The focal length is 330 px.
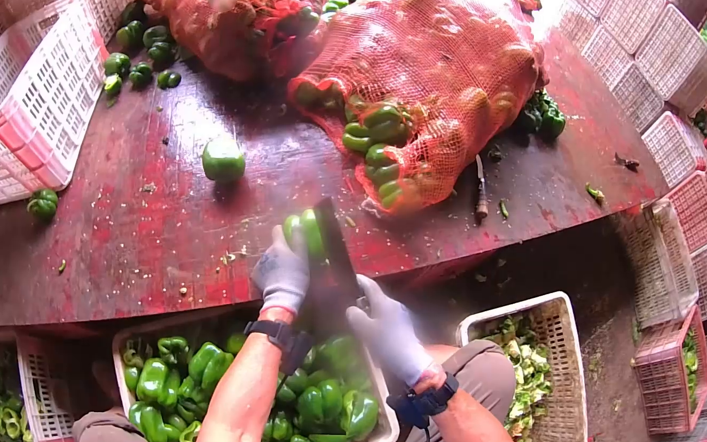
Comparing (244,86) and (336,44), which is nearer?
(336,44)

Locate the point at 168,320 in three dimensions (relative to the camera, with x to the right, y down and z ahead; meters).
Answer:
(-0.353, 0.194, 0.541)

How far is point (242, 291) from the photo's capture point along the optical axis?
1.736 ft

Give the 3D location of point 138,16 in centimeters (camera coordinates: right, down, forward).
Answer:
(-72.0, -73.0, 79.5)

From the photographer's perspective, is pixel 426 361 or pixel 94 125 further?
pixel 94 125

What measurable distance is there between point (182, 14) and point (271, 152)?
444 millimetres

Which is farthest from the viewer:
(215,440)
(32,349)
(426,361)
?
(32,349)

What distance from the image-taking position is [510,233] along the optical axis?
66.9cm

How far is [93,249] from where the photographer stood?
1.665 feet

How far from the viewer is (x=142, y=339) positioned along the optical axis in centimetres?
51.8

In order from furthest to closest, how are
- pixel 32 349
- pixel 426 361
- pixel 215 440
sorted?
pixel 32 349 → pixel 426 361 → pixel 215 440

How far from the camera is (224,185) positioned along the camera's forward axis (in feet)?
1.883

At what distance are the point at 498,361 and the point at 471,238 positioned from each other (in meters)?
0.259

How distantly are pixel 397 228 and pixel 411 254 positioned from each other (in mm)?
56

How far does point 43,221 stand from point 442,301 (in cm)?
111.8

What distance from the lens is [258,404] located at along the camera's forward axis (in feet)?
1.115

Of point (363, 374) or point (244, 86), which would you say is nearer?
point (363, 374)

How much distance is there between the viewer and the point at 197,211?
58.5cm

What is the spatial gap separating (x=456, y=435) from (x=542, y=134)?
2.848ft

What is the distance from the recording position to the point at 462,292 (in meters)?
0.994

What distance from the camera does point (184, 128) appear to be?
659 millimetres

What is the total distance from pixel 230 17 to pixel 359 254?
1.792 feet

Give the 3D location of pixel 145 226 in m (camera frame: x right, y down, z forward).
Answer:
(-0.402, 0.008, 0.548)
